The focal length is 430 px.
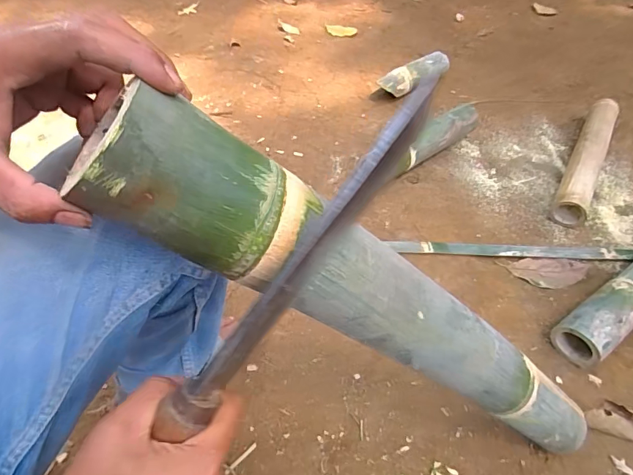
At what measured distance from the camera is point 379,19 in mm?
1736

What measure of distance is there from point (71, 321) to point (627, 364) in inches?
32.11

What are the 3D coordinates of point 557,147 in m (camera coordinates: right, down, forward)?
(0.642, -0.239, 1.139)

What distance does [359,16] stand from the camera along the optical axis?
69.08 inches

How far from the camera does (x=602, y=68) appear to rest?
1.438 m

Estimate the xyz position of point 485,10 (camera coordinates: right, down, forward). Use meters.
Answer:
(0.727, -0.975, 1.835)

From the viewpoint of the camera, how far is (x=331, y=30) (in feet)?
5.448

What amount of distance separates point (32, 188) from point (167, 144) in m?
0.070

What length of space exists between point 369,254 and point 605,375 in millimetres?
627

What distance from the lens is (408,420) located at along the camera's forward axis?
2.013 feet

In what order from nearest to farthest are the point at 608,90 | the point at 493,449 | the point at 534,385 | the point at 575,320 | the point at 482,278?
the point at 534,385
the point at 493,449
the point at 575,320
the point at 482,278
the point at 608,90

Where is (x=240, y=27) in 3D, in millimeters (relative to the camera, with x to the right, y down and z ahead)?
(-303, -834, 1697)

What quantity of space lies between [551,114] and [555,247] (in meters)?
0.592

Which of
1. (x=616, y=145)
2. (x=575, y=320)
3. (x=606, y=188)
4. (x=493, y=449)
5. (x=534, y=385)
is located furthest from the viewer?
(x=616, y=145)

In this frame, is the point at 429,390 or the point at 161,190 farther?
the point at 429,390

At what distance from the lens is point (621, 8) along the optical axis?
6.040 feet

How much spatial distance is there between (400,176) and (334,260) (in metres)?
0.785

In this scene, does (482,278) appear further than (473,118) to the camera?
No

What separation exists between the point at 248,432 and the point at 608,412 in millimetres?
519

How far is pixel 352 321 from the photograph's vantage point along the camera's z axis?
299mm

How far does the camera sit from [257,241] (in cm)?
23.8

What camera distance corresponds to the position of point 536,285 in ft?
2.678

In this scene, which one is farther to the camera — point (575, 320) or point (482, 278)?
point (482, 278)
